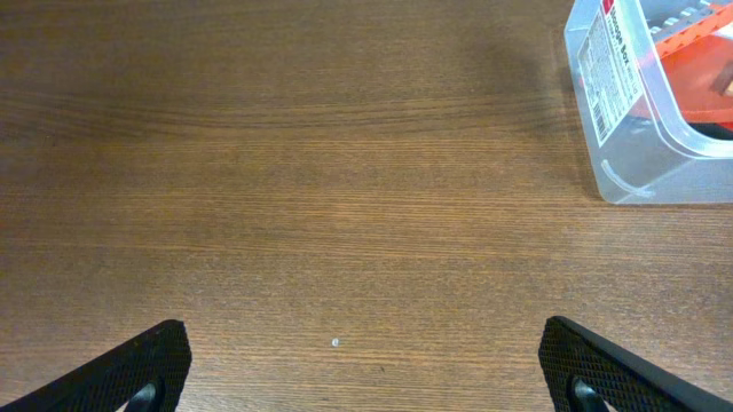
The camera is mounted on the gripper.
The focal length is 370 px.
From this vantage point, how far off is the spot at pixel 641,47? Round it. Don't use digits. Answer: Nineteen centimetres.
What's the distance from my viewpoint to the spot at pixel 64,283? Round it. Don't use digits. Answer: Twenty-nine centimetres.
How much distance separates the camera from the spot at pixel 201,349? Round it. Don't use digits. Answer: Twenty-six centimetres.
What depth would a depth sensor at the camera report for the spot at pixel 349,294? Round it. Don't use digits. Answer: Twenty-six centimetres.
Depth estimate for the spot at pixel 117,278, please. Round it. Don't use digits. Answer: Twenty-nine centimetres.
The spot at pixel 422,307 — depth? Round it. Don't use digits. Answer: Twenty-five centimetres.
